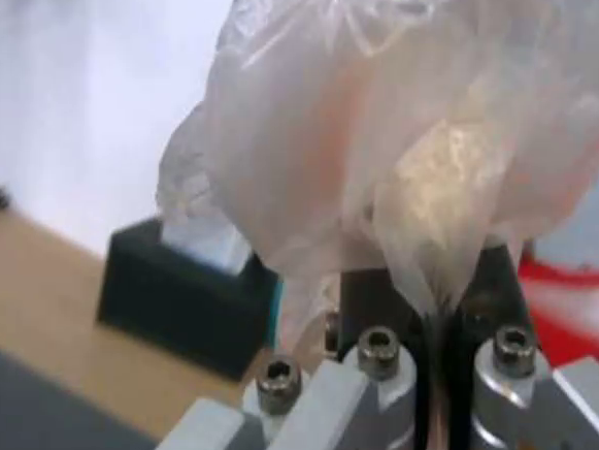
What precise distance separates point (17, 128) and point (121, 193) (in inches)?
8.54

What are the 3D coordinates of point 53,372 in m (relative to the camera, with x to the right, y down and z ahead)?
(-0.274, 0.124, 0.608)

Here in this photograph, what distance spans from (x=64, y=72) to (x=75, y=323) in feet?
1.183

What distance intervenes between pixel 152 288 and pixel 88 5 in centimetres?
40.7

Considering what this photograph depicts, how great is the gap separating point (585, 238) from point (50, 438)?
9.358 feet

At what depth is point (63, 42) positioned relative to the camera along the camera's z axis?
895 millimetres

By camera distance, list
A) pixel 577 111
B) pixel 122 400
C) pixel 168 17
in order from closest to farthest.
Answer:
pixel 577 111 < pixel 122 400 < pixel 168 17

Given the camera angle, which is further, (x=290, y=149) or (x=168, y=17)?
(x=168, y=17)

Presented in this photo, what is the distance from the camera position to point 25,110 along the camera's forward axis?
3.038 ft

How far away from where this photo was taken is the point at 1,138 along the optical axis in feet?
3.097

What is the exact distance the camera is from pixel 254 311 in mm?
691

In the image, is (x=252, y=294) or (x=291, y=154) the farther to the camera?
(x=252, y=294)

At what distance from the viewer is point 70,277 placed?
79.9cm

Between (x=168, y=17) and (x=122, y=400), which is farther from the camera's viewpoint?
(x=168, y=17)

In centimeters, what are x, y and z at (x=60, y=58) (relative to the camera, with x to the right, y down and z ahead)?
(-39.4, -20.9, 89.9)

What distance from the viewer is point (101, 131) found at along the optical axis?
0.879 metres

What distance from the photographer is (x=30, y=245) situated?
0.834 m

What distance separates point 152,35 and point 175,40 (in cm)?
4.3

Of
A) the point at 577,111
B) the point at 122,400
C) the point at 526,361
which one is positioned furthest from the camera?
the point at 122,400

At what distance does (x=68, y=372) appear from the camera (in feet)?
2.023

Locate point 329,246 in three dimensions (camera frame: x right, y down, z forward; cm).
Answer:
(0.8, 0.4, 12.3)

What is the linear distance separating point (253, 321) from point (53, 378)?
23.3cm

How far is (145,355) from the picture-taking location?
2.282 ft
